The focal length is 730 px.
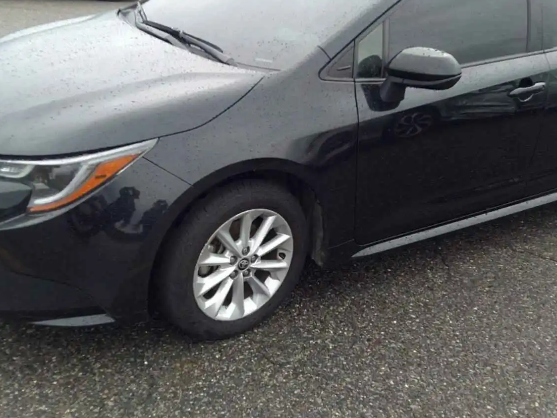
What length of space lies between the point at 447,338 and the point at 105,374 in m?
1.44

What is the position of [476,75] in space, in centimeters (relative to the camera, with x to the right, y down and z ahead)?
(93, -63, 338)

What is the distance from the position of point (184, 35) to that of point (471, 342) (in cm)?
188

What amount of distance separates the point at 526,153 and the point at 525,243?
0.63 m

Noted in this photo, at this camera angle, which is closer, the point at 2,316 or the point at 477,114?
the point at 2,316

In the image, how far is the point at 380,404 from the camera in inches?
107

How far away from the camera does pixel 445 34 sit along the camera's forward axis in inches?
130

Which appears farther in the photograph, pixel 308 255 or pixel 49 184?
pixel 308 255

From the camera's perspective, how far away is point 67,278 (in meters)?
2.56

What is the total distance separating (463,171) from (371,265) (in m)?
0.67

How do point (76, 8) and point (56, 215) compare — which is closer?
point (56, 215)

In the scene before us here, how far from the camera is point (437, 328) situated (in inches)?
127

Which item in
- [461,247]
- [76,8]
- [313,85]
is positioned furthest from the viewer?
[76,8]

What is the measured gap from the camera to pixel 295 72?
9.63ft

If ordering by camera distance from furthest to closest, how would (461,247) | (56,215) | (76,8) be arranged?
(76,8)
(461,247)
(56,215)

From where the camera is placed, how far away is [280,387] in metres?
2.77

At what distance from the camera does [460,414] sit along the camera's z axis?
271cm

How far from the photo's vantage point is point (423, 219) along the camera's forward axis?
346 cm

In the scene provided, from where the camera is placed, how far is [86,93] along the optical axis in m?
2.75

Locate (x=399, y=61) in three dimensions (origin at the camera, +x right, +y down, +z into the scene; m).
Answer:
(0.50, -0.61, 2.97)

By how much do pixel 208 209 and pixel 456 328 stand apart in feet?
4.21

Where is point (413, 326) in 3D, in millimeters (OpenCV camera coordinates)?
(596, 516, 3221)

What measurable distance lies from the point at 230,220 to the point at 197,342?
21.8 inches
